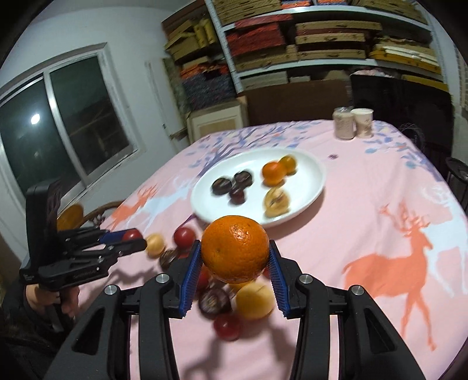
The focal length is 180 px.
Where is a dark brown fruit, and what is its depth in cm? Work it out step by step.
Location: (221, 186)
Edges: (211, 190), (231, 182)
Apparent span = √((231 − 211)² + (190 − 182)²) = 22 px
Actual span ≈ 4.3 cm
Depth = focal length × actual span / apparent span = 180 × 4.3 / 22 = 35.2 cm
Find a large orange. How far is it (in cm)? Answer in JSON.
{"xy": [234, 243], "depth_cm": 9.7}
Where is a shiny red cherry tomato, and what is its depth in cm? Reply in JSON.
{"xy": [226, 325], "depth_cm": 14.5}
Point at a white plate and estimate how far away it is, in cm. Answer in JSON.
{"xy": [303, 186], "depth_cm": 31.6}
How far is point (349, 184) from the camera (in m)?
0.290
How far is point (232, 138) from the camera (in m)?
0.695
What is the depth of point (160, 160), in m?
1.538
